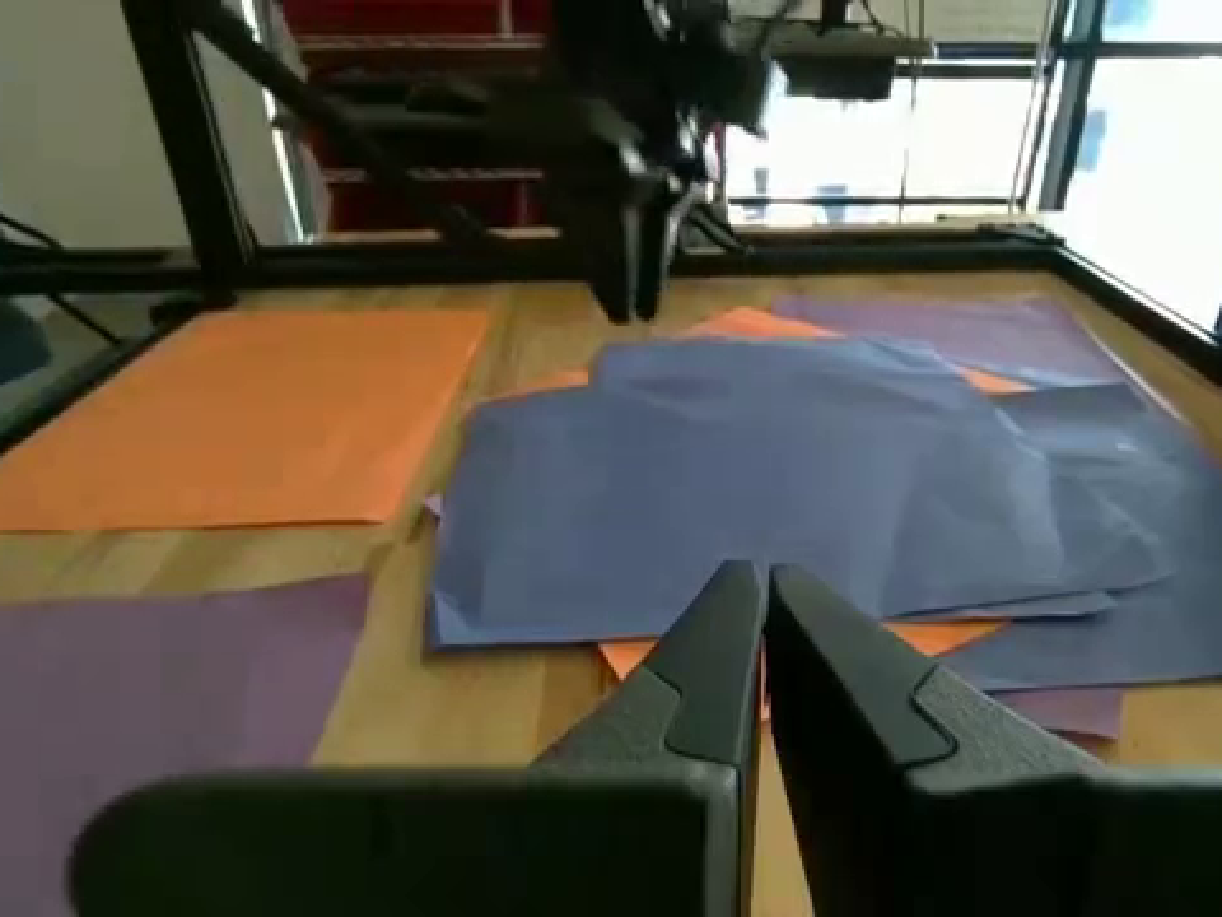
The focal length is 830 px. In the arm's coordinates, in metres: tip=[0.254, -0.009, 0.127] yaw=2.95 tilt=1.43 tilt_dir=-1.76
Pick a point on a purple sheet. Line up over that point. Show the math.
Purple sheet: at (54, 701)
Where the gripper would land: below the picture
Error right in the picture ≈ -0.240 m
Error up in the picture ≈ 0.129 m
Picture right, in the arm's axes = (cos(yaw), sin(yaw)) = (cos(2.95), sin(2.95)) = (-0.982, 0.190)
Picture up, in the arm's axes = (-sin(yaw), cos(yaw)) = (-0.190, -0.982)
Move = error right × picture right + error up × picture up = -0.240 × (-0.982, 0.190) + 0.129 × (-0.190, -0.982) = (0.211, -0.172) m
Goal = tip + move = (0.254, -0.009) + (0.211, -0.172) = (0.465, -0.181) m
Distance to move = √(0.211² + (-0.172)²) = 0.272 m
Lined up already (within 0.02 m)? 0.272 ≥ 0.02, so no
